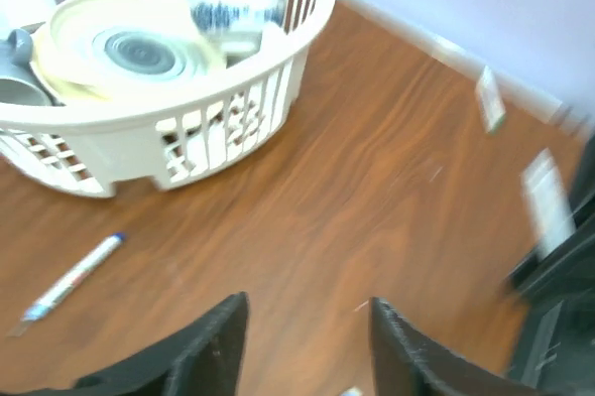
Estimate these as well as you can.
1. Distance from the jaw tips to the white pen along the approach axis (mm)?
137 mm
2. From the wrist camera, does the white pen show up left or right of the gripper?
Left
